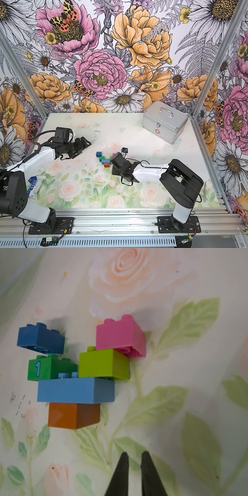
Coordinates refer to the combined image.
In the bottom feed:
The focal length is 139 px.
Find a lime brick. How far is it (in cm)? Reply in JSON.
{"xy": [104, 365], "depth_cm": 10.6}
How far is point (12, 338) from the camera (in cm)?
20.5
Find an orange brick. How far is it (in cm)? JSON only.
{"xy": [73, 415], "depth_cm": 11.2}
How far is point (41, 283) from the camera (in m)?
0.191
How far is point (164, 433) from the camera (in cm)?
11.4
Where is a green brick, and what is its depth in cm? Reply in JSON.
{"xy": [49, 369], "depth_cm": 12.7}
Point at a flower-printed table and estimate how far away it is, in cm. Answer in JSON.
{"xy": [240, 302], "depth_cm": 10.2}
